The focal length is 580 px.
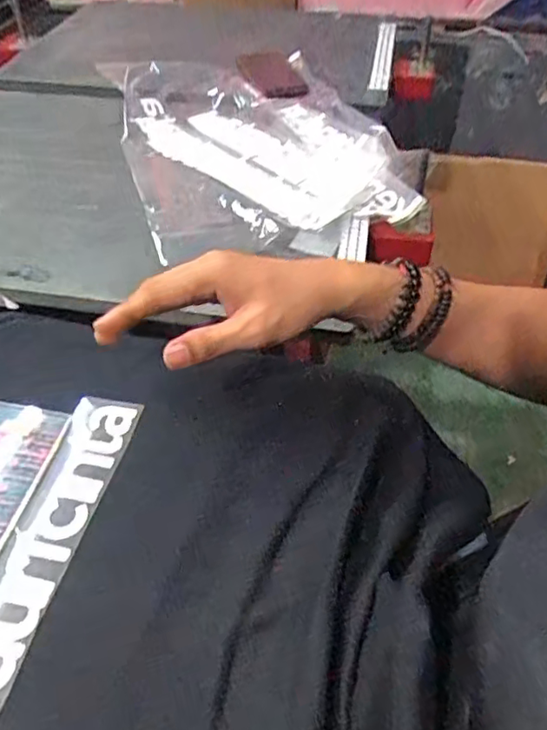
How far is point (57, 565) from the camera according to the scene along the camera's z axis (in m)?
0.363

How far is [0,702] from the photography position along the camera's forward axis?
31.1 centimetres

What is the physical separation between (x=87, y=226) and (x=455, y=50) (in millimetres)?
1131

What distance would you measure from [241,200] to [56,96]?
43.4cm

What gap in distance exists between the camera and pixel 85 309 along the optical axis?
573 mm

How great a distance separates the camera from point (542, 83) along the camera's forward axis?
4.732ft

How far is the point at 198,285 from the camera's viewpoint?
392 millimetres

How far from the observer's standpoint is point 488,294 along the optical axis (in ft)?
1.445

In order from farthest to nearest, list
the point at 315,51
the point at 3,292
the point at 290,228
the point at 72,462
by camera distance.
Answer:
the point at 315,51
the point at 290,228
the point at 3,292
the point at 72,462

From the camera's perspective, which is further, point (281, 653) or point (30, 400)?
point (30, 400)

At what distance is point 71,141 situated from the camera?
2.722 ft

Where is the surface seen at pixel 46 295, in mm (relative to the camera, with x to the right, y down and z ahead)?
(-225, -68, 577)

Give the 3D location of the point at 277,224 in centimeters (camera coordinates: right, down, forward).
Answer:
(0.4, -15.5, 64.2)

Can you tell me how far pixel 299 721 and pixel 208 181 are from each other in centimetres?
57.8

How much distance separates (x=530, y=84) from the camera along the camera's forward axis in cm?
143.6

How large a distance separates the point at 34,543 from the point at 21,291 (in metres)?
0.295

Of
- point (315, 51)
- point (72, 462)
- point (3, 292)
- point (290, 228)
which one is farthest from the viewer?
point (315, 51)

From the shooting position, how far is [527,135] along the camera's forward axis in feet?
4.915

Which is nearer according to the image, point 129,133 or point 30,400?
point 30,400

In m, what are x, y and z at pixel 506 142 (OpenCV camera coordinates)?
(0.603, -0.574, 1.504)

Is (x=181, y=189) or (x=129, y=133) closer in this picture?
(x=181, y=189)

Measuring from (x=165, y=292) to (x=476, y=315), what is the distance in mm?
233

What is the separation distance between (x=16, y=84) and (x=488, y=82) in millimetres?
1086
